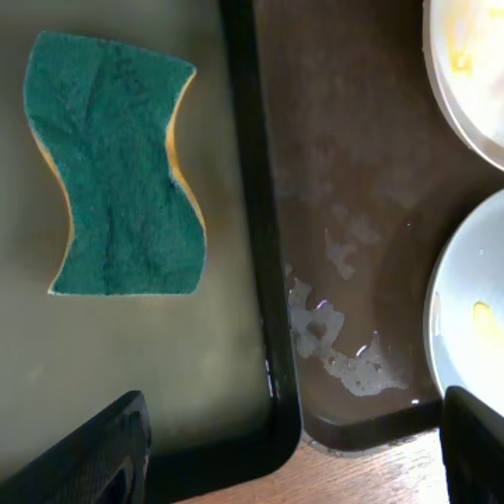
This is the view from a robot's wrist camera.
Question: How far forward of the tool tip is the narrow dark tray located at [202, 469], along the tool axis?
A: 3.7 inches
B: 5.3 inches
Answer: A

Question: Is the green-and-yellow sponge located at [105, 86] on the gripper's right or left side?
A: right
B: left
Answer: B

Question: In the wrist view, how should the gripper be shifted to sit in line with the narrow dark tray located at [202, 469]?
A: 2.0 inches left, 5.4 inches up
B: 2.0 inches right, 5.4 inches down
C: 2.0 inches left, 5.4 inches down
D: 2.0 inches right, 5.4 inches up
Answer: C

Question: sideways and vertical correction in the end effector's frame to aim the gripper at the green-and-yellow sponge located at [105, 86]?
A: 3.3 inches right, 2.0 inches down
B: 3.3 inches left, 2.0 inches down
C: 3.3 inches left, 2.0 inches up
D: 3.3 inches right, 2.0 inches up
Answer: C

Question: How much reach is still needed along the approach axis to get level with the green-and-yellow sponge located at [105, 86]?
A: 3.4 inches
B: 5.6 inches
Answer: B

